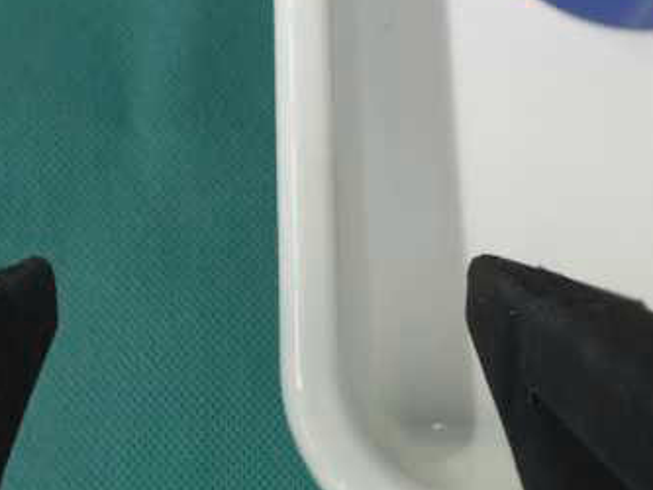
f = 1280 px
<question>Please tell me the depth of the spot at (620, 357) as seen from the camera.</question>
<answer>110 millimeters</answer>
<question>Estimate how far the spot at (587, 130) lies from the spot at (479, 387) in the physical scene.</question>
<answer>59 millimeters</answer>
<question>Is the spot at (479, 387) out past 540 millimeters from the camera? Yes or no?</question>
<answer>no</answer>
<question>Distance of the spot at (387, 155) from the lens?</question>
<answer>257 millimeters</answer>
